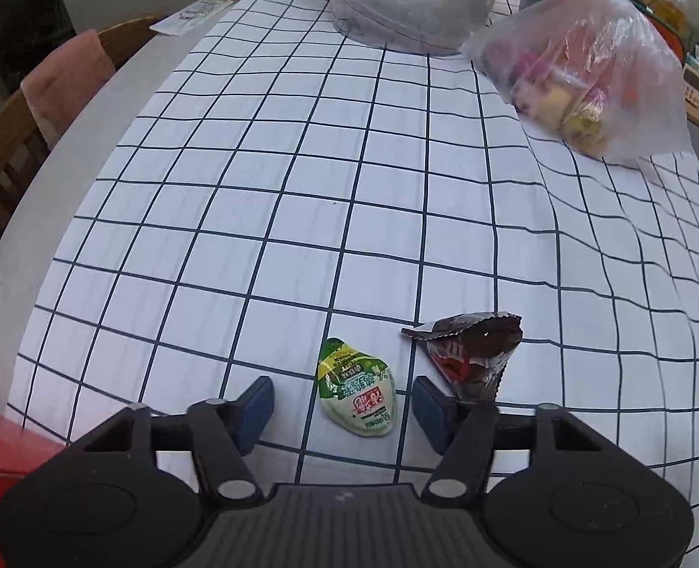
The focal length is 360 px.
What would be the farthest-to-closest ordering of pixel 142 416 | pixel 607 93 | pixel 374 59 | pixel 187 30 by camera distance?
pixel 187 30 > pixel 374 59 > pixel 607 93 > pixel 142 416

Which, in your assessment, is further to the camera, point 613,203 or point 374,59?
point 374,59

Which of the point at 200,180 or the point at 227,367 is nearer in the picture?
the point at 227,367

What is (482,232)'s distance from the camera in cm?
22.1

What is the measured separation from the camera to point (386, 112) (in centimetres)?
27.3

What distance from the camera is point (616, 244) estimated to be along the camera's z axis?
0.222m

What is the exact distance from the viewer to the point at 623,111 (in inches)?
8.62

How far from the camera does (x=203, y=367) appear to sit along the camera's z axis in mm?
179

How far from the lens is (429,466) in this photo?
6.26 inches

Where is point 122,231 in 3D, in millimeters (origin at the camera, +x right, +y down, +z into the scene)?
(-160, -39, 216)

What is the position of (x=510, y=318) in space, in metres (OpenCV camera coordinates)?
(0.070, 0.014, 0.145)

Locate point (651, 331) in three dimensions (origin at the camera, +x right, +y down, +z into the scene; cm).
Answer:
(21.9, 3.1, 19.0)

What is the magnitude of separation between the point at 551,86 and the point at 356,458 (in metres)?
0.324

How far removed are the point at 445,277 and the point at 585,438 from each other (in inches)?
5.60

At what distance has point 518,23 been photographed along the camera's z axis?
233 millimetres

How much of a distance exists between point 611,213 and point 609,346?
0.397 feet

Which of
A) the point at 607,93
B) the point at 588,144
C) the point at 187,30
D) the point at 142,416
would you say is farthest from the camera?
the point at 187,30

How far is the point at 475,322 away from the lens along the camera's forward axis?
15.5 centimetres

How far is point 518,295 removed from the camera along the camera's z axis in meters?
0.201

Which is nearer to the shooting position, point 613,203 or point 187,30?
point 613,203

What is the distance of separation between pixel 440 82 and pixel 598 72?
15.2 centimetres

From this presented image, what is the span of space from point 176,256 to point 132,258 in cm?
3.5

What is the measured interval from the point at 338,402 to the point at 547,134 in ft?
0.948
